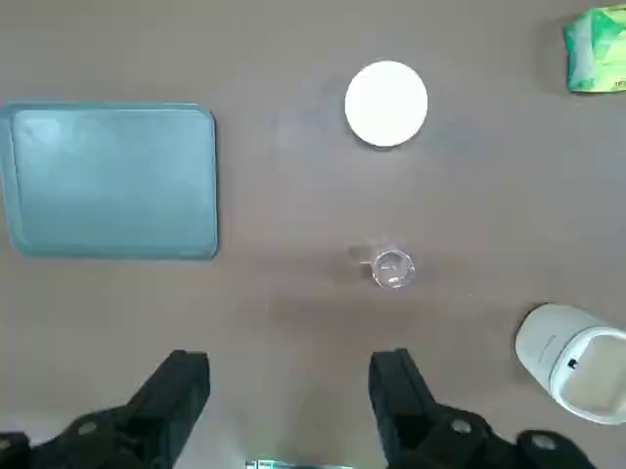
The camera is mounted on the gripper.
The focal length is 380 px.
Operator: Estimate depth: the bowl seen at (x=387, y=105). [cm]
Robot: Close to 55.6 centimetres.
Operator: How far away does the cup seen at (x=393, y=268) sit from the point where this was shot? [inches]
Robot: Approximately 24.8 inches.
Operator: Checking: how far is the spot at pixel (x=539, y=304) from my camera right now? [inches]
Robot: Its depth is about 24.9 inches.
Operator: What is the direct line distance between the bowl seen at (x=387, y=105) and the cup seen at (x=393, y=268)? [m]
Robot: 0.258 metres or so.
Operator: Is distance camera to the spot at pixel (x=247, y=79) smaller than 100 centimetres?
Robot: Yes.
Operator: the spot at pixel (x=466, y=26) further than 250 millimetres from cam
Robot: Yes.
